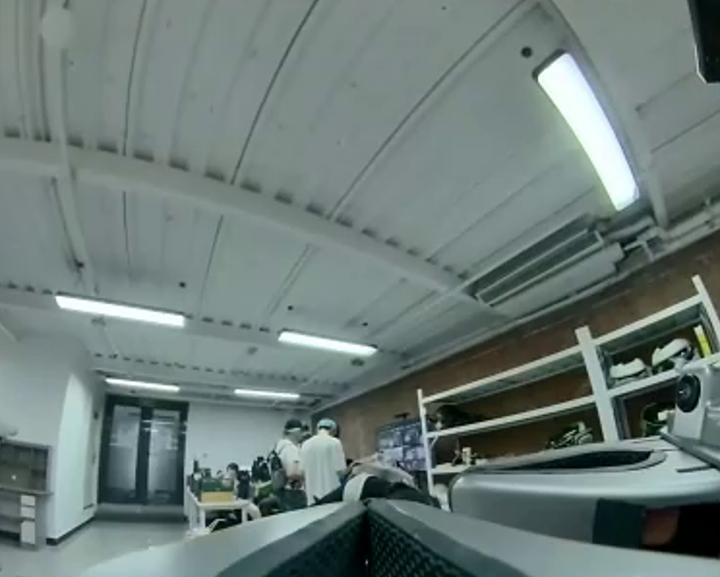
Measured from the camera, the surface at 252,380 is 517.3 cm away.
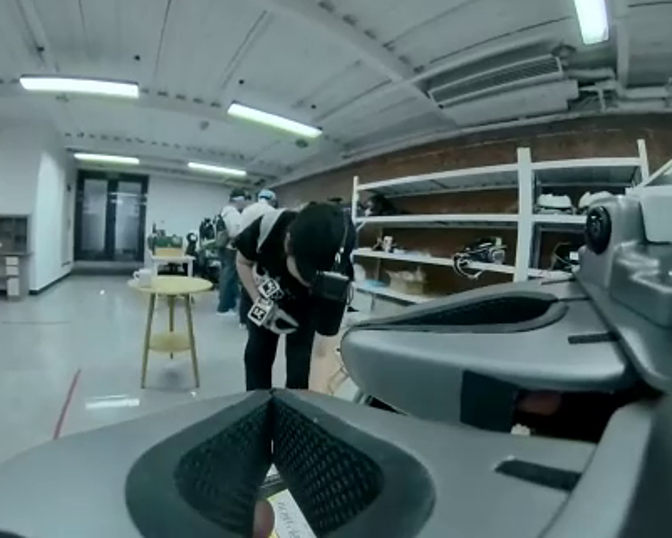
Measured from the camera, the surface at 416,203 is 342.8 cm away.
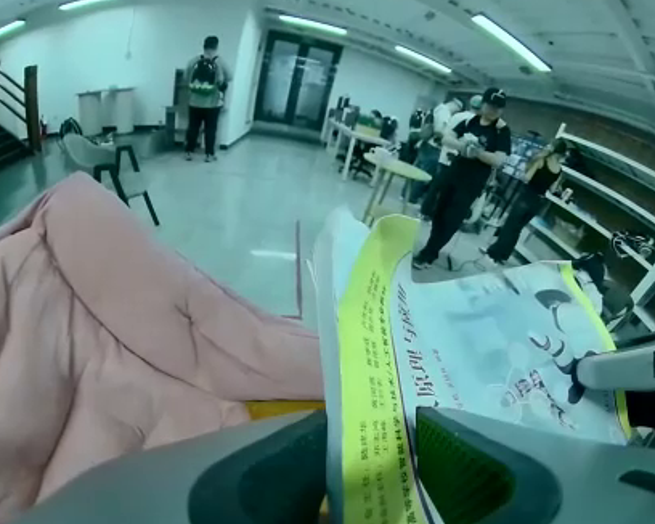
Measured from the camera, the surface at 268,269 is 165.6 cm away.
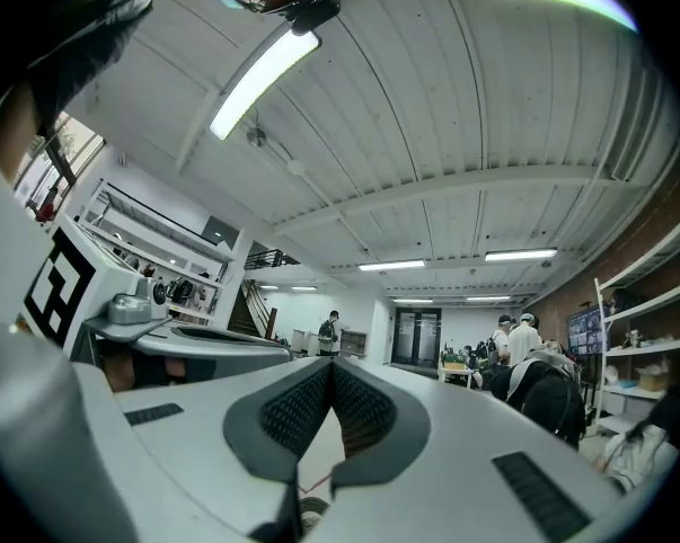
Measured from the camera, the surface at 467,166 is 143.2 cm away.
